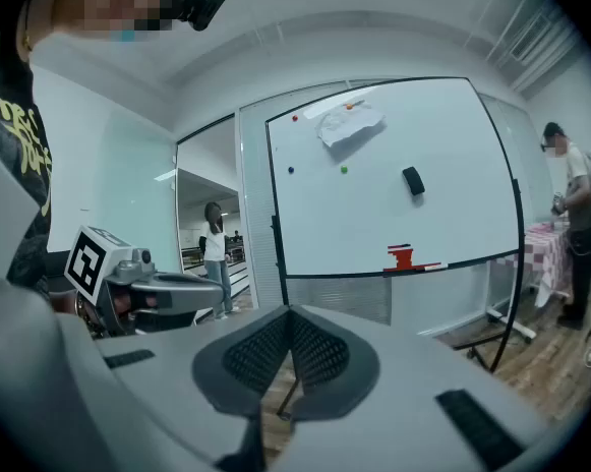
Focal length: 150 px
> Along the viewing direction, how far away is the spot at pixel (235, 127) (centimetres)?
128.3
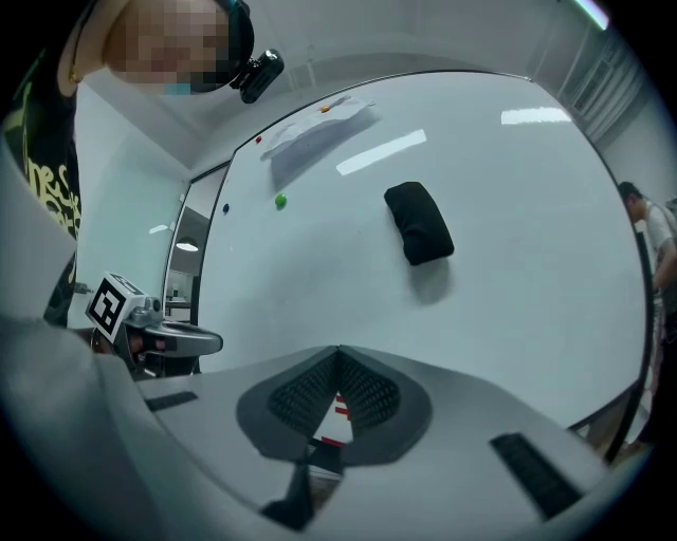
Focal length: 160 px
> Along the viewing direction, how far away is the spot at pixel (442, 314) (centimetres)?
17.3
